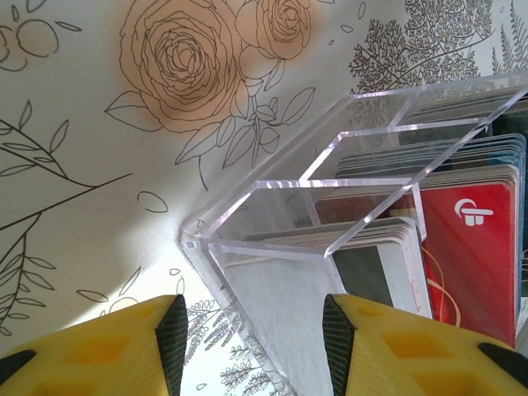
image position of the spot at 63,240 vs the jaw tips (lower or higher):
Higher
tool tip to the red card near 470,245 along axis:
17 mm
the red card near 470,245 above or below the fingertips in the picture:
Above
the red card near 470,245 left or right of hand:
Right
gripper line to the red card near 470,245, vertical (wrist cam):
Up by 9 mm
